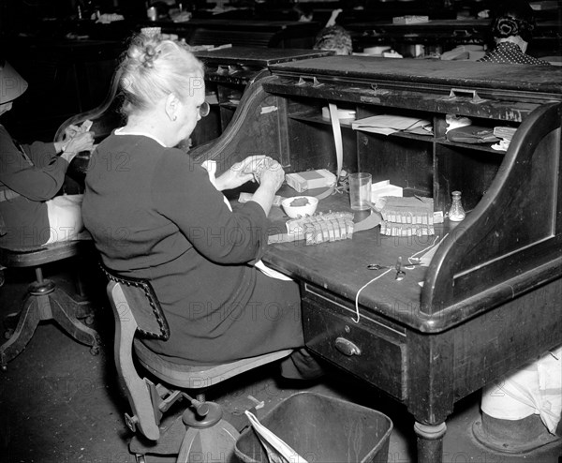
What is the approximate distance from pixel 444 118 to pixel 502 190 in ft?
1.86

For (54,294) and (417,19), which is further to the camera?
(417,19)

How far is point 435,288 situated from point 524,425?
124 centimetres

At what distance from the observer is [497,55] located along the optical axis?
3727 mm

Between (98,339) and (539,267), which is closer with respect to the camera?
(539,267)

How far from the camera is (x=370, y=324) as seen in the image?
76.8 inches

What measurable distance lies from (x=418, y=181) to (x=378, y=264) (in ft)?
2.53

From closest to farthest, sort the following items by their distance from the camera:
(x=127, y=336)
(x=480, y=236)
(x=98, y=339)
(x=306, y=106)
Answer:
(x=480, y=236) → (x=127, y=336) → (x=306, y=106) → (x=98, y=339)

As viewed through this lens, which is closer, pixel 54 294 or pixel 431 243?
pixel 431 243

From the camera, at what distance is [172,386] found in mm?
2363

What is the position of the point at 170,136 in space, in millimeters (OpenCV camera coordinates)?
(-335, -290, 2088)

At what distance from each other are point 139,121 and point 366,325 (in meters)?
0.90

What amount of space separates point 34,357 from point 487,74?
276 centimetres

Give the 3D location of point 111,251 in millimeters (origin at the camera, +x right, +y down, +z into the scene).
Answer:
(-498, 59, 2020)

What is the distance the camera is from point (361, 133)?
9.08ft

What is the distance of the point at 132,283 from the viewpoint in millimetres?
2014

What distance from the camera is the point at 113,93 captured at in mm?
3916

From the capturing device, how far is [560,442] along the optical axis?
2609mm

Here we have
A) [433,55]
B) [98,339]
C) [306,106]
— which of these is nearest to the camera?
[306,106]

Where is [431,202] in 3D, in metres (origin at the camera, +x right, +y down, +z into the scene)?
(0.55, -0.10, 2.52)

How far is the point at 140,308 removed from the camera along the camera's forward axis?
6.82 feet

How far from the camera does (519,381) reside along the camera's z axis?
8.41 feet

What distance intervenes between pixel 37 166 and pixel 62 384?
3.71ft
